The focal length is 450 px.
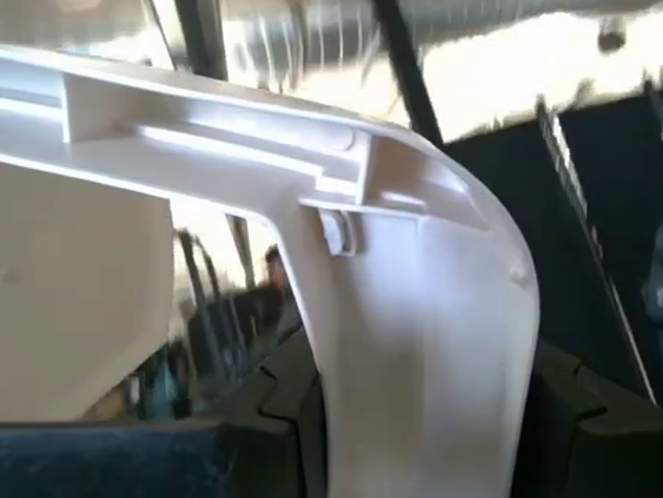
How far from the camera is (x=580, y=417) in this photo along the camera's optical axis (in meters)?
0.065

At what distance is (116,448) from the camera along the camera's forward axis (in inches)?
1.45

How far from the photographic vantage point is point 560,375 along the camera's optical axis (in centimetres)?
7.6

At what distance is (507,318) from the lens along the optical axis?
3.00 inches

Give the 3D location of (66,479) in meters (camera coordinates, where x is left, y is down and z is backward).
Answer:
(0.021, 0.018, -0.037)

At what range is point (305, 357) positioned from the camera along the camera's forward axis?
81 mm

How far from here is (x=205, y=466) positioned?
3.7 centimetres

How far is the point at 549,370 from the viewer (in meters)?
0.078

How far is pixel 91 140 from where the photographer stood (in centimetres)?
8.3

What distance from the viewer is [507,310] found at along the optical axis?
76 mm
